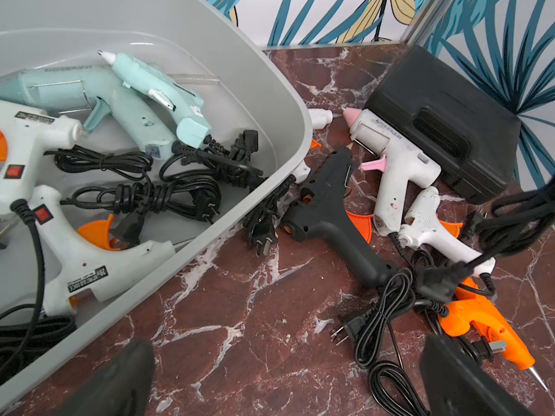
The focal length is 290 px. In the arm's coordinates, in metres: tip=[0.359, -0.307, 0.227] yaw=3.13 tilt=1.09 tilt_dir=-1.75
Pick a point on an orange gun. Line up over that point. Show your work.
Orange gun: at (473, 309)
Going straight down, the gripper lands at: (213, 379)
Offset right in the picture ≈ 0.265 m
Offset up in the picture ≈ 0.061 m
Picture right, in the arm's axes = (cos(yaw), sin(yaw)) = (cos(3.13), sin(3.13)) = (-1.000, 0.012)
Picture up, in the arm's axes = (-sin(yaw), cos(yaw)) = (-0.012, -1.000)
Move = offset right × picture right + offset up × picture up = 0.265 × (-1.000, 0.012) + 0.061 × (-0.012, -1.000) = (-0.266, -0.058) m
New position = tip + move = (0.359, -0.307) + (-0.266, -0.058) = (0.093, -0.365) m
Distance to move = √((-0.266)² + (-0.058)²) = 0.272 m
Already lined up (within 0.02 m)? 0.272 ≥ 0.02, so no
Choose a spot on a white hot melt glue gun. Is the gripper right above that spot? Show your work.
White hot melt glue gun: at (96, 270)
Going straight down, the gripper lands at: (213, 379)
Offset right in the picture ≈ -0.111 m
Offset up in the picture ≈ 0.072 m
Picture right, in the arm's axes = (cos(yaw), sin(yaw)) = (cos(3.13), sin(3.13)) = (-1.000, 0.012)
Picture up, in the arm's axes = (-sin(yaw), cos(yaw)) = (-0.012, -1.000)
Move = offset right × picture right + offset up × picture up = -0.111 × (-1.000, 0.012) + 0.072 × (-0.012, -1.000) = (0.110, -0.073) m
New position = tip + move = (0.359, -0.307) + (0.110, -0.073) = (0.469, -0.380) m
Distance to move = √(0.110² + (-0.073)²) = 0.132 m
Lined up (within 0.02 m)? 0.132 ≥ 0.02, so no
